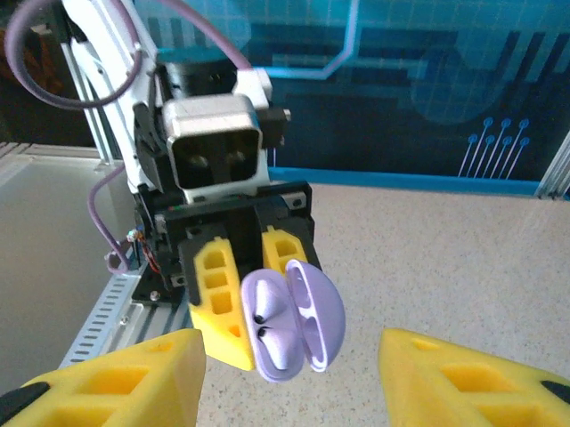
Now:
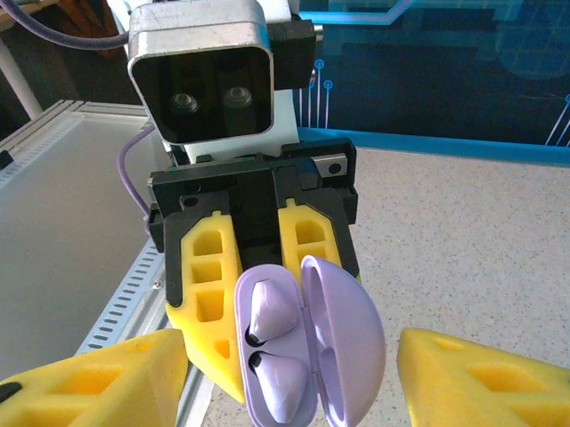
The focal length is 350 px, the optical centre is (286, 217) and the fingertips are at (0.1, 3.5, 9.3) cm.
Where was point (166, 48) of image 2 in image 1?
[195, 130]
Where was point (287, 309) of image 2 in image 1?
[279, 297]
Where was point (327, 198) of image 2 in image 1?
[295, 224]
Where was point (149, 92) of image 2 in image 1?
[178, 156]
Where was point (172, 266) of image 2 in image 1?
[190, 277]
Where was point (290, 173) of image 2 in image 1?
[268, 207]
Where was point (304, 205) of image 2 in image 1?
[280, 229]
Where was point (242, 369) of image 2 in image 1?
[252, 341]
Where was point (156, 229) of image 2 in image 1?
[160, 255]
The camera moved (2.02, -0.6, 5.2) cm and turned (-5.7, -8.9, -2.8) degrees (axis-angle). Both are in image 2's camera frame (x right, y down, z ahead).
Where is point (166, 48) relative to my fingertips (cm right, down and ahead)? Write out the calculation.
In image 1: (195, 130)
Lens distortion: small
Without the rotation = (195, 130) rotated by (5.7, 8.9, 2.8) degrees = (255, 92)
Shift in x = 255 - 166 = 89 px
Pixels from centre = 255 - 286 = -31 px
Depth = (focal length · move right - pixels from centre · move ahead) / shift = (350 · 2.02 - (-31) · 5.2) / 89 = (707 - (-161.2)) / 89 = 868.2 / 89 = 9.8 cm
Right of the camera = (x - centre x) · depth / focal length = (166 - 286) · 9.8 / 350 = -3.4 cm
Down from the camera = (y - centre y) · depth / focal length = (48 - 217) · 9.8 / 350 = -4.7 cm
Offset = (right, down, depth) - fingertips = (-3.4, -4.7, 9.8) - (0.1, 3.5, 9.3) = (-3.5, -8.2, 0.5) cm
Is that point where the fingertips would close? no
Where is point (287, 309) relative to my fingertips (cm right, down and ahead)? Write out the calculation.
In image 1: (279, 297)
Lens distortion: small
Without the rotation = (279, 297) rotated by (5.7, 8.9, 2.8) degrees = (330, 262)
Shift in y = 262 - 309 = -47 px
Pixels from centre = 262 - 217 = 45 px
Depth = (focal length · move down - pixels from centre · move ahead) / shift = (350 · (-0.6) - 45 · 5.2) / (-47) = (-210 - 234) / (-47) = -444 / (-47) = 9.4 cm
Right of the camera = (x - centre x) · depth / focal length = (287 - 286) · 9.4 / 350 = 0.0 cm
Down from the camera = (y - centre y) · depth / focal length = (309 - 217) · 9.4 / 350 = 2.5 cm
Offset = (right, down, depth) - fingertips = (0.0, 2.5, 9.4) - (0.1, 3.5, 9.3) = (-0.1, -1.0, 0.1) cm
Is that point where the fingertips would close? maybe
